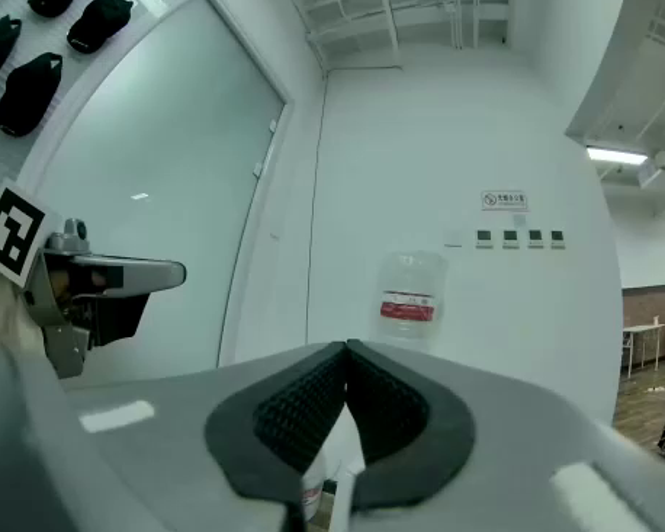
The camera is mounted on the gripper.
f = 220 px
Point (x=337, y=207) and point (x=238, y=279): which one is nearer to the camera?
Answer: Point (x=238, y=279)
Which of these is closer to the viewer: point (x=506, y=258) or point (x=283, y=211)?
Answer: Point (x=506, y=258)
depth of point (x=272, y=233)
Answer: Approximately 1.31 m
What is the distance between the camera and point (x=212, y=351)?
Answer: Approximately 1.04 m
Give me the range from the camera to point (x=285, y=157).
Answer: Approximately 1.33 m
